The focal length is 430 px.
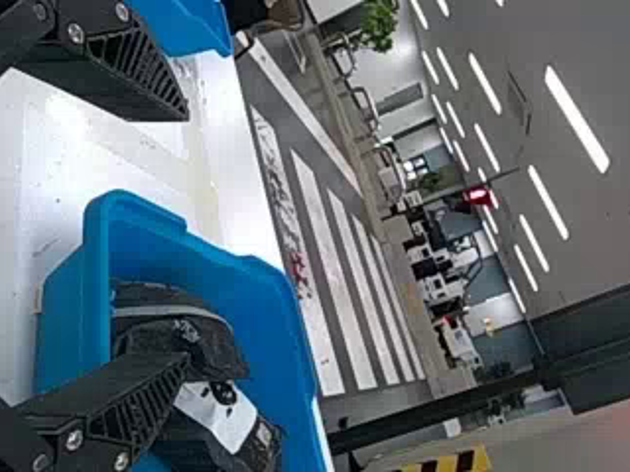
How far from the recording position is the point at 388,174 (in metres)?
7.751

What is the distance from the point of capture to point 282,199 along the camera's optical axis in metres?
3.271

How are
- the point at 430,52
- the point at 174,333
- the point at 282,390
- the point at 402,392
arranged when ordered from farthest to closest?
the point at 430,52, the point at 402,392, the point at 282,390, the point at 174,333

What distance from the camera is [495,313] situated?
873.8 centimetres

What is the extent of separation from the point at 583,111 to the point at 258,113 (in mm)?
3141

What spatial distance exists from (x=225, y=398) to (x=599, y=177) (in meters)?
4.998

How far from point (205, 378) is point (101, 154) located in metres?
0.212

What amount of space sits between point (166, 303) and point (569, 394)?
5.118 feet

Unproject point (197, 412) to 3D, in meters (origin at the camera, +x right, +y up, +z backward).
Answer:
(-0.077, -0.117, -0.288)

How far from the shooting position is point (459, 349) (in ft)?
28.265

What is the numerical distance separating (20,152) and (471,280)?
30.261ft

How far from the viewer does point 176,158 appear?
48.5cm

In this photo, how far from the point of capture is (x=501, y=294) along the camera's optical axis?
28.300 ft

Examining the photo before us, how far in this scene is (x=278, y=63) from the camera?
517.2 cm

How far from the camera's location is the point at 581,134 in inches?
166.51

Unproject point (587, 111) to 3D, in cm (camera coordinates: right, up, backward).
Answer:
(263.0, 120.9, -392.3)

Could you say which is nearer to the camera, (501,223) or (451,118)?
(451,118)

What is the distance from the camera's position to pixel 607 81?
11.202 feet

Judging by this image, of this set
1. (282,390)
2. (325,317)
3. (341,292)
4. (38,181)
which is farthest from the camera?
(341,292)

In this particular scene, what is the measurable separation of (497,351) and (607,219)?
5555mm

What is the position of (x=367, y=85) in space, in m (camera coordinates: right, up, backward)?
(0.926, 2.653, -7.451)

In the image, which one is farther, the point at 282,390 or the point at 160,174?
the point at 160,174

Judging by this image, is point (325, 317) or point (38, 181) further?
point (325, 317)
